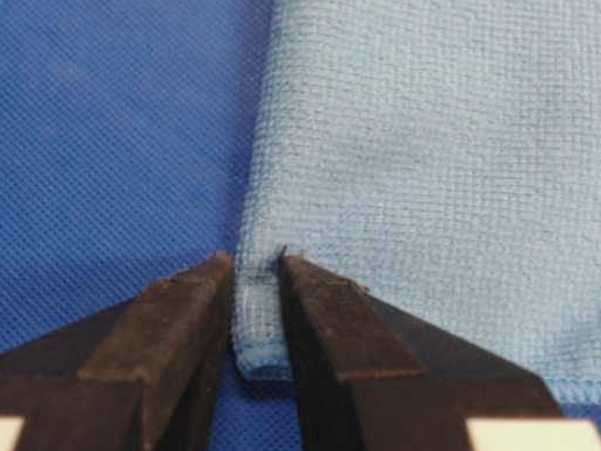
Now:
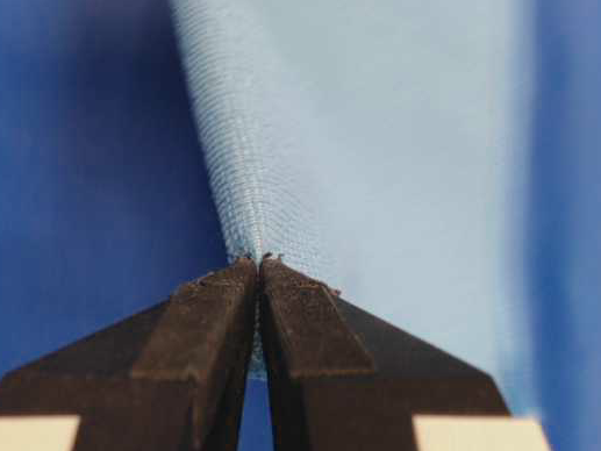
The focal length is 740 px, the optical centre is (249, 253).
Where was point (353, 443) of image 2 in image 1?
on the gripper
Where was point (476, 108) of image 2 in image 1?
out of view
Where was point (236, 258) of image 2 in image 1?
moved
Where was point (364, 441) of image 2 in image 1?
on the gripper
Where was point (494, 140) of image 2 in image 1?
out of view
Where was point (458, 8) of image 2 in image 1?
out of view
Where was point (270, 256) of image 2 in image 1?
moved
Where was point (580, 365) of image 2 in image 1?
out of view
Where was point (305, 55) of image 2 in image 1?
out of view
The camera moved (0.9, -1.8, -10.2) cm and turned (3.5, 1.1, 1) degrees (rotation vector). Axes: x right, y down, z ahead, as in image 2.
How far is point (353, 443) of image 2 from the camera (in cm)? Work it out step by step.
Match in image 1: it moves with the camera, so can't triangulate
Depth ≈ 7.8 cm
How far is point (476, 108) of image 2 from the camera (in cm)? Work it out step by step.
Match in image 1: out of view, so can't triangulate
Depth ≈ 26.5 cm
